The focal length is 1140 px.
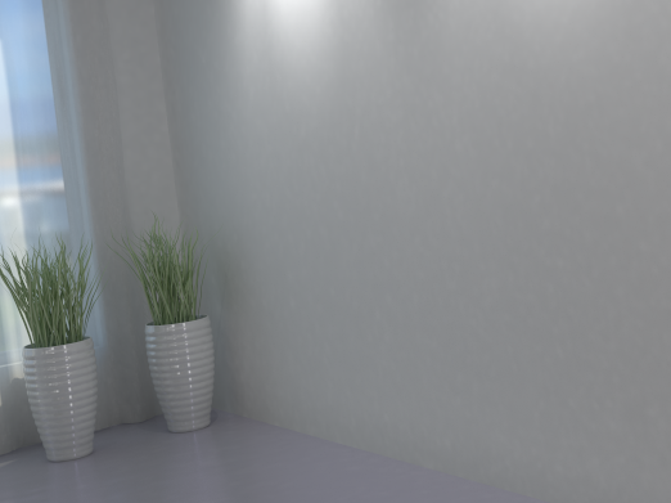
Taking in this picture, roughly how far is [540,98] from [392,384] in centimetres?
183

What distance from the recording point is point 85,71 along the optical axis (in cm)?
725

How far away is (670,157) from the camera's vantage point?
3.81m

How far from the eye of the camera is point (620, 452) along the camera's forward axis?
426 centimetres

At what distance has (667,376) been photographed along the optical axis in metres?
3.98

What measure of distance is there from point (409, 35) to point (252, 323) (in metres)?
2.44

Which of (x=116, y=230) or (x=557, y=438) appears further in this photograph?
(x=116, y=230)

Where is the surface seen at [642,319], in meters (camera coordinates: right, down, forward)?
(1.10, 0.25, 4.05)

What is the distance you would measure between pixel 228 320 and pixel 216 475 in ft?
4.90

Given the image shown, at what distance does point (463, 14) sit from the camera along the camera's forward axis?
469 centimetres

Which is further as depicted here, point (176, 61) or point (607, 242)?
point (176, 61)

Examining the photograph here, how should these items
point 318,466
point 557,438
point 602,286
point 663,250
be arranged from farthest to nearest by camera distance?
point 318,466 > point 557,438 > point 602,286 > point 663,250

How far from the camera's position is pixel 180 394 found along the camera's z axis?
22.6 feet

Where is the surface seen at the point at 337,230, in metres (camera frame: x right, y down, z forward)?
(0.01, -0.11, 5.85)

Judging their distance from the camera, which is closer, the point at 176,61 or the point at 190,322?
the point at 190,322

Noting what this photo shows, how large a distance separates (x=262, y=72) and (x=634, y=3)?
2873 millimetres

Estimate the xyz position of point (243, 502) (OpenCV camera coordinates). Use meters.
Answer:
(-0.41, 1.13, 5.31)

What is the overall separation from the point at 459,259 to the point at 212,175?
99.8 inches

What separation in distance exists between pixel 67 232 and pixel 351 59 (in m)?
2.53

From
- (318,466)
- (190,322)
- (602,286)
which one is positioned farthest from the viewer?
(190,322)

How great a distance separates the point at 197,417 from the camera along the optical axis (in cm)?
694

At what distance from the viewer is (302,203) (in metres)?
6.13

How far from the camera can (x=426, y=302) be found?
206 inches
